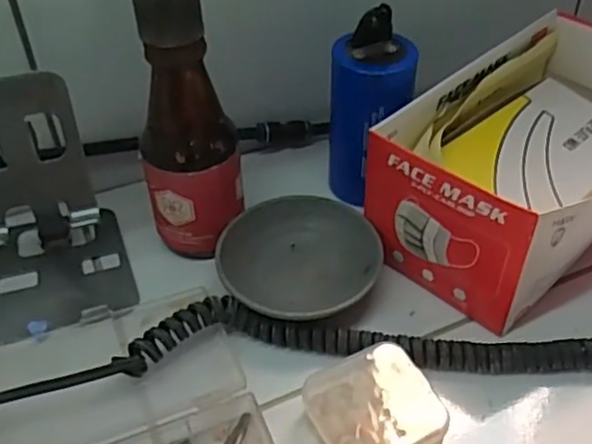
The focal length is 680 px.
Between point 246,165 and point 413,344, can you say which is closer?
point 413,344

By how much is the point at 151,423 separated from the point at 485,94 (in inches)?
11.22

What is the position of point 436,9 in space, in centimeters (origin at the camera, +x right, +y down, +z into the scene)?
(13.2, -20.1, 62.8)

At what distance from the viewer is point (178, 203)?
1.227 ft

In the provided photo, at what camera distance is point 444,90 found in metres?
0.392

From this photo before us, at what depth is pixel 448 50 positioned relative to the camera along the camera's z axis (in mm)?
576

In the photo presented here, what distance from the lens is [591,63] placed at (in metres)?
0.451

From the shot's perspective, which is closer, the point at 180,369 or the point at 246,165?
the point at 180,369

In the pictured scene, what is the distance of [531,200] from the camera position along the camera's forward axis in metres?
0.376

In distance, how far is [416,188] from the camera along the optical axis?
1.131ft

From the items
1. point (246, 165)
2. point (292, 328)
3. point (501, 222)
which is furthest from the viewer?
point (246, 165)

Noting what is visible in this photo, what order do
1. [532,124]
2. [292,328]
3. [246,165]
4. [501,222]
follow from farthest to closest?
1. [246,165]
2. [532,124]
3. [292,328]
4. [501,222]

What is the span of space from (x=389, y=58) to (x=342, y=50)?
0.028m

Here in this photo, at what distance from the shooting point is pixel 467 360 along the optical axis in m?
0.339

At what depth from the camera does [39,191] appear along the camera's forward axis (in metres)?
0.364

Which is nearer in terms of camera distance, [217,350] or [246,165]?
[217,350]

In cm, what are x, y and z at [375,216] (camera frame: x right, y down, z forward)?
(4.6, -0.3, 38.3)

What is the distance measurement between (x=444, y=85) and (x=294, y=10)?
0.584 feet

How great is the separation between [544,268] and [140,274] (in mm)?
224

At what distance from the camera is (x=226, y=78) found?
1.713 ft

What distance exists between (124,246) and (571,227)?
25.4cm

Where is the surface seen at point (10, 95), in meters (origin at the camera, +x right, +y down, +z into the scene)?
(-0.138, -0.062, 0.339)
